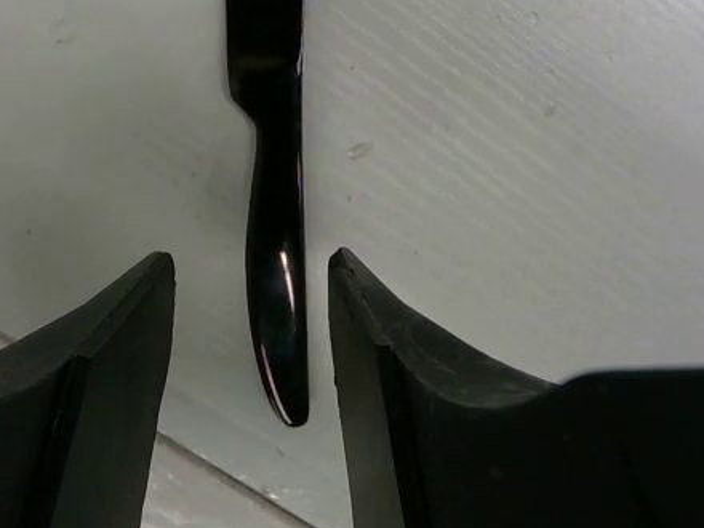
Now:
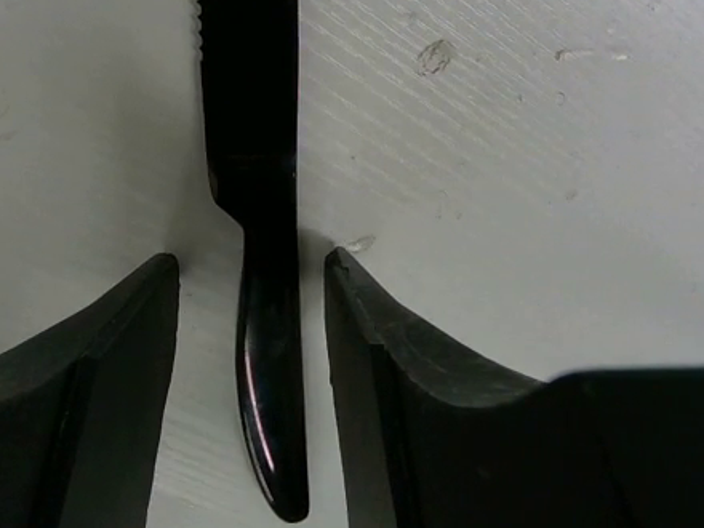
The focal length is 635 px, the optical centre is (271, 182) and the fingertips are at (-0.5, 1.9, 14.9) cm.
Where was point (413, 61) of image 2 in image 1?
out of view
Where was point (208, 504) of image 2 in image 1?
[219, 410]
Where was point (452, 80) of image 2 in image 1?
[437, 0]
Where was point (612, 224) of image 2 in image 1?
[589, 142]
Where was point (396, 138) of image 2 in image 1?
[389, 51]
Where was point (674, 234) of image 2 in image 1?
[651, 154]
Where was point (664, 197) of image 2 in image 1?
[638, 116]
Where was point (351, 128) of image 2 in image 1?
[350, 41]
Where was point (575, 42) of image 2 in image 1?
out of view
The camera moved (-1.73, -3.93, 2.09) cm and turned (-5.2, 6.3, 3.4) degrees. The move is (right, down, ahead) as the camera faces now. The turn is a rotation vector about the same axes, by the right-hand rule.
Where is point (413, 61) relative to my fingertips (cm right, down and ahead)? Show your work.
In image 1: out of view, so can't triangulate
Depth by eye ≈ 13.2 cm
Right of the camera = (x - centre x) * depth / focal length = (413 - 271) * 13.2 / 635 = 3.0 cm
Down from the camera = (y - centre y) * depth / focal length = (61 - 182) * 13.2 / 635 = -2.5 cm
Offset = (right, down, depth) - fingertips = (3.0, -2.5, 13.2) - (-0.5, 1.9, 14.9) = (3.5, -4.4, -1.7) cm
Between the fingers? no
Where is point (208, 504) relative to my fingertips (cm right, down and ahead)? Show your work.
In image 1: (219, 410)
Lens distortion: small
Corrected for the turn = (219, 410) rotated by (5.2, -6.3, -3.4) degrees = (162, 354)
Parallax in y = 354 - 504 = -150 px
Pixels from centre = 354 - 182 = 172 px
Depth = (focal length * move down - pixels from centre * move ahead) / parallax = (635 * (-3.93) - 172 * 2.09) / (-150) = (-2495.55 - 359.48) / (-150) = -2855.03 / (-150) = 19.0 cm
Right of the camera = (x - centre x) * depth / focal length = (208 - 271) * 19.0 / 635 = -1.9 cm
Down from the camera = (y - centre y) * depth / focal length = (504 - 182) * 19.0 / 635 = 9.6 cm
Offset = (right, down, depth) - fingertips = (-1.9, 9.6, 19.0) - (-0.5, 1.9, 14.9) = (-1.4, 7.7, 4.1) cm
Between the fingers? no
